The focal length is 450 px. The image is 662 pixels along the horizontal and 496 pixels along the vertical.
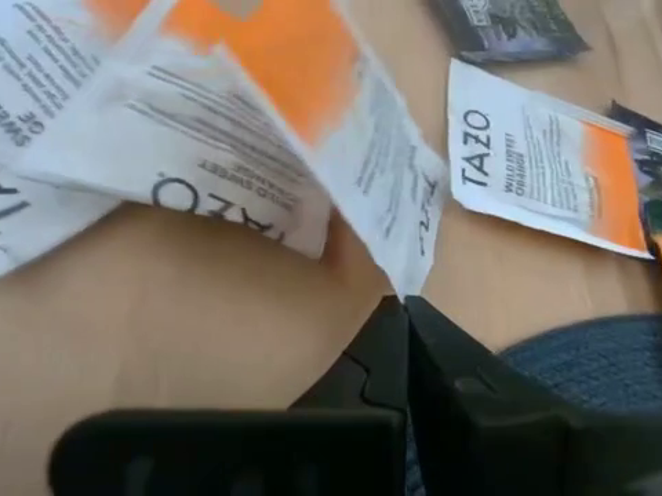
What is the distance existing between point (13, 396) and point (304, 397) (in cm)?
6.6

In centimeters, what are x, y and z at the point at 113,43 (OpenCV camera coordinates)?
(-5.8, -5.5, 12.1)

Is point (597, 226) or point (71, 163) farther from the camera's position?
point (597, 226)

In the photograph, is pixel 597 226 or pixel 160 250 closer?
pixel 160 250

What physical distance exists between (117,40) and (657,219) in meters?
0.198

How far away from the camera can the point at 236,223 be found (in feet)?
0.391

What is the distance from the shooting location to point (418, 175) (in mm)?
132

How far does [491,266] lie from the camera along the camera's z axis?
0.462 feet

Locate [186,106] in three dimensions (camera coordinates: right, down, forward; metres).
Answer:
(-0.037, -0.036, 0.116)

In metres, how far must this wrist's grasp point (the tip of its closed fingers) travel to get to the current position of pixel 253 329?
0.034

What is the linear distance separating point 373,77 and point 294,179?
0.035 meters

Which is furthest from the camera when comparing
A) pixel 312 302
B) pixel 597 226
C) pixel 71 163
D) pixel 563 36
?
pixel 563 36

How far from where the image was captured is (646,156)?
0.604 ft

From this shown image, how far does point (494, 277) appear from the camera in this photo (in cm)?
14.0

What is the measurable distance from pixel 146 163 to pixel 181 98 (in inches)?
0.90

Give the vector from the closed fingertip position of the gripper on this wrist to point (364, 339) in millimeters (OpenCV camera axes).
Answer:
(-9, -2, -30)

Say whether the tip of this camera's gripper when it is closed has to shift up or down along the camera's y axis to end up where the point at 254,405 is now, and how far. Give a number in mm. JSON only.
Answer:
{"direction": "down", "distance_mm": 19}

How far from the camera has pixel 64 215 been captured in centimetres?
10.5

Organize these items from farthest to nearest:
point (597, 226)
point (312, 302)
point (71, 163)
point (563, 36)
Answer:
point (563, 36) > point (597, 226) > point (312, 302) > point (71, 163)

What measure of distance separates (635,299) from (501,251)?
0.057 meters

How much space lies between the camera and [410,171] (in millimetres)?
128

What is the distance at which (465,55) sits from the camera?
0.173 m

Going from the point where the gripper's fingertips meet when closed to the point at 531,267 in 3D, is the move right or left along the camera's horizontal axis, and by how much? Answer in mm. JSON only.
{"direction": "right", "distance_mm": 51}

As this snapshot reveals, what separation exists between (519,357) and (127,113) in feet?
0.406

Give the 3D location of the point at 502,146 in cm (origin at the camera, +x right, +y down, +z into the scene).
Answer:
(6.2, -3.6, 15.7)

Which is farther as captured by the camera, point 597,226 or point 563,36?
point 563,36

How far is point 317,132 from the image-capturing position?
0.095 metres
